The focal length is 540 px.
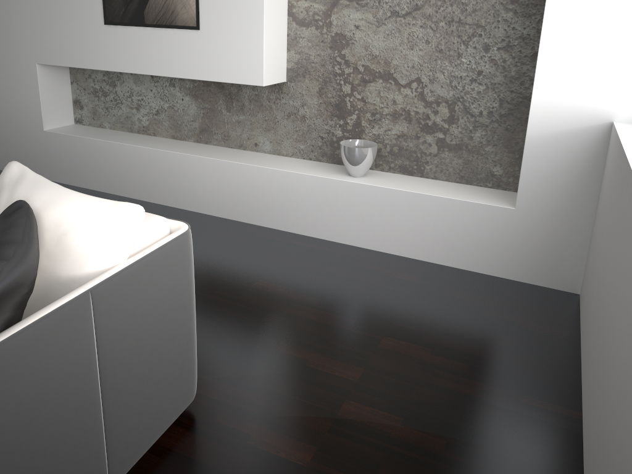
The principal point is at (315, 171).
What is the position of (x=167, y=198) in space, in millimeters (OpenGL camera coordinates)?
(-1001, -180, -3665)

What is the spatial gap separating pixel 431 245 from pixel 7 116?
3299 millimetres

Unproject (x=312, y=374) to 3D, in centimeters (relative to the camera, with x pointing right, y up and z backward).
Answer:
(-1, -76, -203)

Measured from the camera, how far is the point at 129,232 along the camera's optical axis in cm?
141

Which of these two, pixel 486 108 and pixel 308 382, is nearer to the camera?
pixel 308 382

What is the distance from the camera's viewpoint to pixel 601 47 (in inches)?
94.1

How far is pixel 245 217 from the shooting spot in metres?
3.43

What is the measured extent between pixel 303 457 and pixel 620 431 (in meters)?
0.89

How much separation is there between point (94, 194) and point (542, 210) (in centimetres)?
294

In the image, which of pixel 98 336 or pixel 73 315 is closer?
pixel 73 315

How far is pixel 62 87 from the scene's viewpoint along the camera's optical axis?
4.10m

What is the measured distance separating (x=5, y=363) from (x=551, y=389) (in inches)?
70.4

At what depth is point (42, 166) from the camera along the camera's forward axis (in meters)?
4.11

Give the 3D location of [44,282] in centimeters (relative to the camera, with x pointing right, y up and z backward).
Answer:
(-71, -29, -141)

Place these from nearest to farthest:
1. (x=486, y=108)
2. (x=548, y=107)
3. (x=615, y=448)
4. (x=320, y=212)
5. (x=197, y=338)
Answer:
(x=615, y=448) → (x=197, y=338) → (x=548, y=107) → (x=486, y=108) → (x=320, y=212)

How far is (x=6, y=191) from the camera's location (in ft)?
5.05

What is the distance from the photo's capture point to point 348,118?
129 inches

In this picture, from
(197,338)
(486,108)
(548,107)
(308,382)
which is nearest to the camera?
(308,382)

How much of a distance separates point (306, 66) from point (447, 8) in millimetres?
895

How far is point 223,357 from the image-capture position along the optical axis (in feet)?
6.93

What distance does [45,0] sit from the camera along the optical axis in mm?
3681

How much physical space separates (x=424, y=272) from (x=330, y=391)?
1086 mm

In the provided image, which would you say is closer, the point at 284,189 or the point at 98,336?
the point at 98,336
